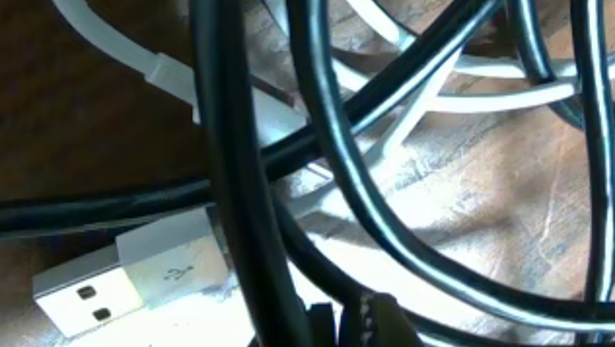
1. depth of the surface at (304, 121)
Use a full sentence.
The surface at (304, 121) lies at roughly 9.4cm from the camera.
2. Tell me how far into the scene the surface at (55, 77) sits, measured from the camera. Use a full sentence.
The camera sees the surface at (55, 77) at a depth of 8.5cm.
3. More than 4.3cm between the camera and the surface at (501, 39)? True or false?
true
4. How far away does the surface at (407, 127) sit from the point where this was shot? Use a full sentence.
In this image, the depth of the surface at (407, 127) is roughly 10.1cm.
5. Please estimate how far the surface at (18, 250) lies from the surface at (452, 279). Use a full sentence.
The distance from the surface at (18, 250) to the surface at (452, 279) is 6.6cm.
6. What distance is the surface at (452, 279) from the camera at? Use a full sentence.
The distance between the lens and the surface at (452, 279) is 10.4cm.
